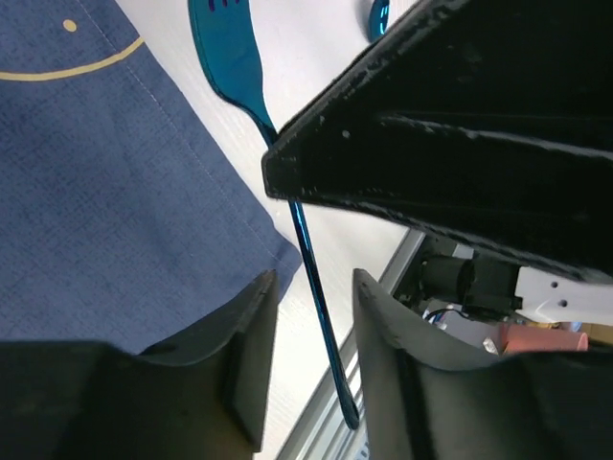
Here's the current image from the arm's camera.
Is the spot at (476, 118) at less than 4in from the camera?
yes
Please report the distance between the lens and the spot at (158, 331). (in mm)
about 271mm
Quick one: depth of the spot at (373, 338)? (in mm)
about 95mm
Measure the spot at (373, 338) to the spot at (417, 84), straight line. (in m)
about 0.061m
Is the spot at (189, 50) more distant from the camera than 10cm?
yes
